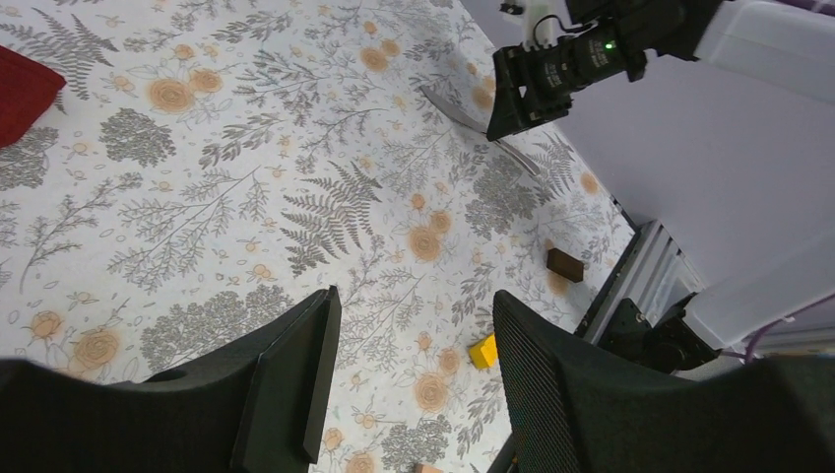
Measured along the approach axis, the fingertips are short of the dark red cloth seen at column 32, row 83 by 0.239 m.
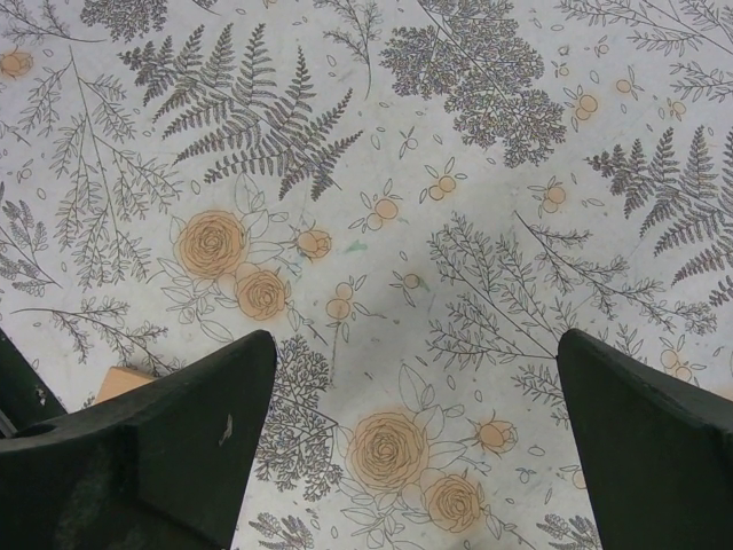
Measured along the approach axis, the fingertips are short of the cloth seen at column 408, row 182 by 0.140 m.
